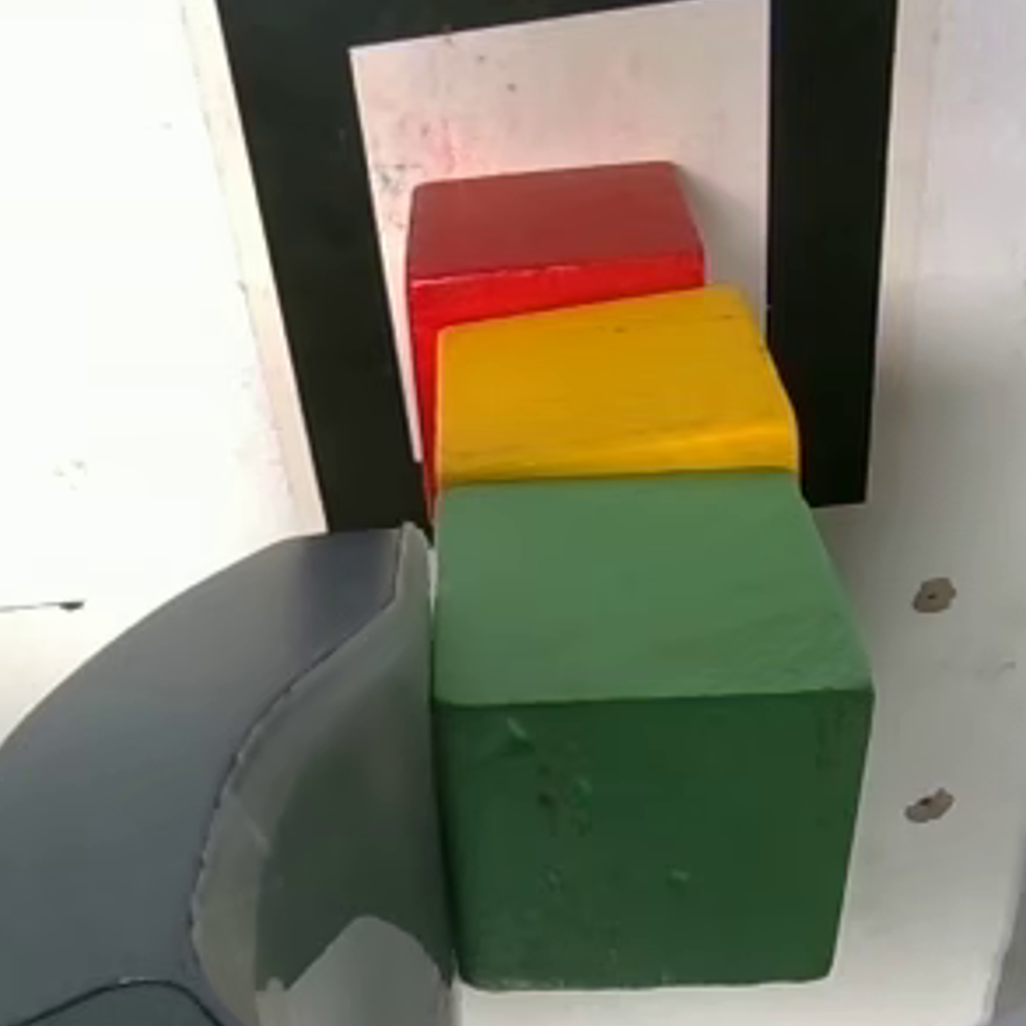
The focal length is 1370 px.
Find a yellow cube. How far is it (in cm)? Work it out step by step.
Pixel: (653, 386)
Edges: (442, 395), (777, 378)
Span in the image = √((777 − 442)² + (395 − 378)²) = 335 px
Actual span ≈ 3.9 cm
Depth = focal length × actual span ÷ span in the image = 1370 × 3.9 ÷ 335 = 15.9 cm
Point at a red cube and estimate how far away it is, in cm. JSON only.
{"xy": [505, 246], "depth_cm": 18.8}
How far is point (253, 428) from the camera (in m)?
0.240
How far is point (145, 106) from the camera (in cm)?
20.7
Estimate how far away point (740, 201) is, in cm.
21.3
